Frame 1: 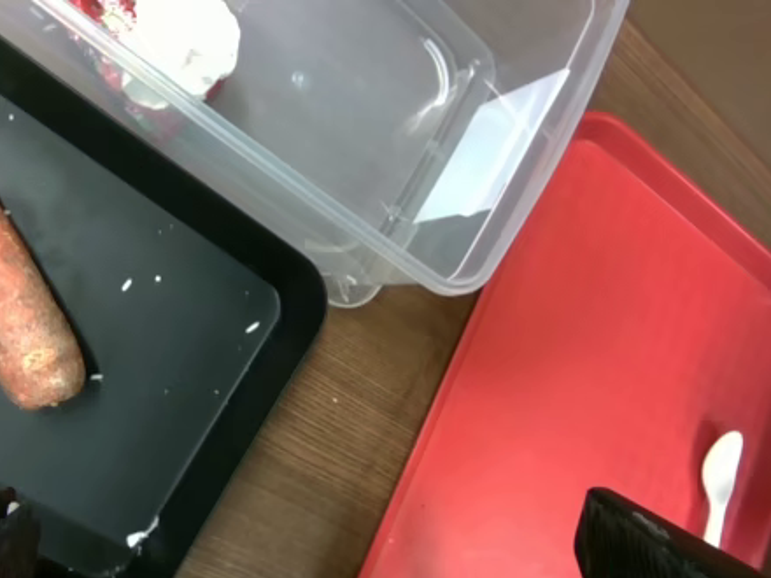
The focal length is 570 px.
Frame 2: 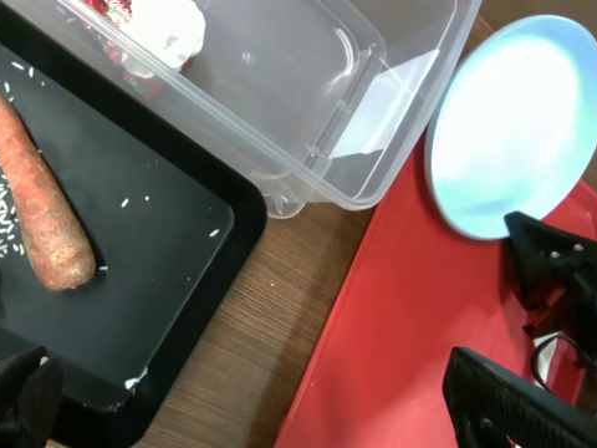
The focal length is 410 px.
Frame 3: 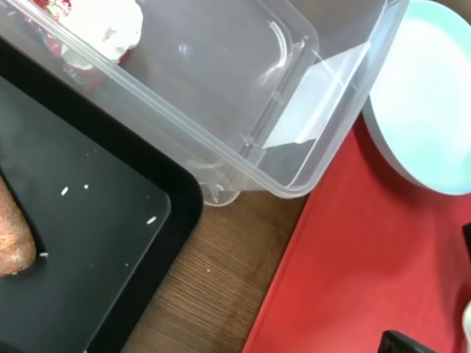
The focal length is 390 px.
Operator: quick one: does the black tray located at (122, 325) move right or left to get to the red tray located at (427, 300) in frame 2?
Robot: Right
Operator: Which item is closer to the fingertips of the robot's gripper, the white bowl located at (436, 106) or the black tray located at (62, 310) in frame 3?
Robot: The black tray
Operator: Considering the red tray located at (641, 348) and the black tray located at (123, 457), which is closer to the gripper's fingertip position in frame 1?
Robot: The black tray
